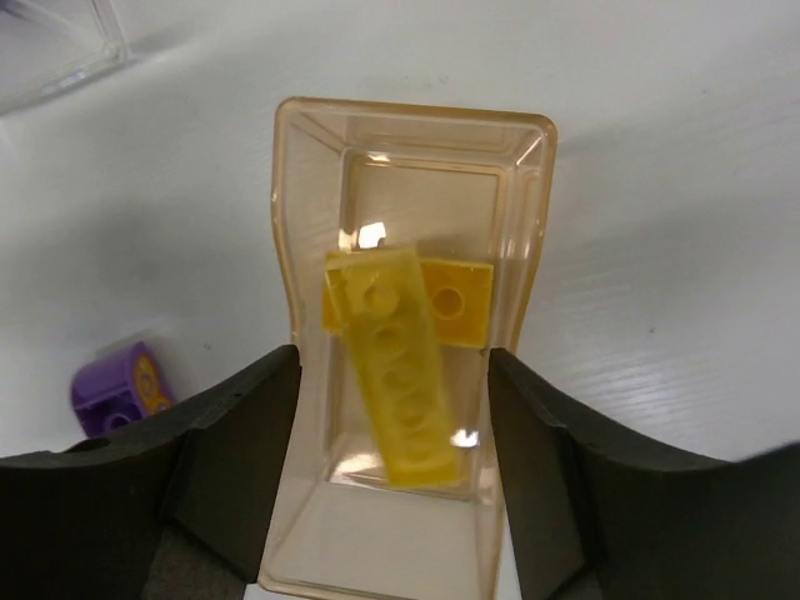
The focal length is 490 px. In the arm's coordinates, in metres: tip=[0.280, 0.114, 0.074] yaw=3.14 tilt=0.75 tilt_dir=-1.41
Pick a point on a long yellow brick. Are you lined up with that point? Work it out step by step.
Long yellow brick: pixel (394, 363)
Spot straight below the gripper: (403, 344)
Gap right in the image ≈ -0.003 m
Gap up in the image ≈ -0.007 m
Image right, in the arm's axes = (cos(yaw), sin(yaw)) = (cos(3.14), sin(3.14)) = (-1.000, 0.002)
Image up, in the arm's axes = (-sin(yaw), cos(yaw)) = (-0.002, -1.000)
Move = gap right · image right + gap up · image up = -0.003 · (-1.000, 0.002) + (-0.007) · (-0.002, -1.000) = (0.003, 0.007) m
New position = tip + move = (0.280, 0.114) + (0.003, 0.007) = (0.283, 0.121) m
Length of the move = √(0.003² + 0.007²) = 0.008 m
Lined up (within 0.02 m)? 0.008 < 0.02, so yes
